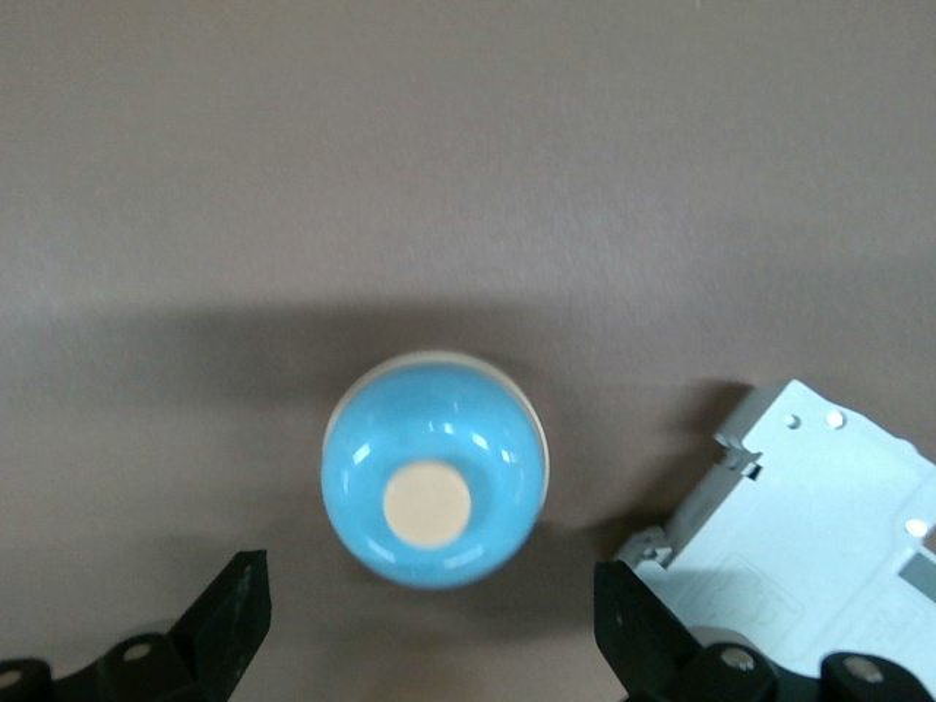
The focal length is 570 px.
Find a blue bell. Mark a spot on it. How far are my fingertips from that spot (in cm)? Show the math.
Where the fingertips would meet: at (433, 559), depth ≈ 16.4 cm
Blue bell: at (435, 489), depth ≈ 12.9 cm
Ahead = object depth − fingertip depth = 12.9 − 16.4 = -3.5 cm
Right of the fingertips ≈ 0.3 cm
Down from the fingertips ≈ -2.9 cm
Straight-line distance = √(ahead² + right² + down²) = √((-3.5)² + 0.3² + (-2.9)²) = 4.6 cm
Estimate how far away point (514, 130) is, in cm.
16.1
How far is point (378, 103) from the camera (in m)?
0.160
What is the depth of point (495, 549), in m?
0.139
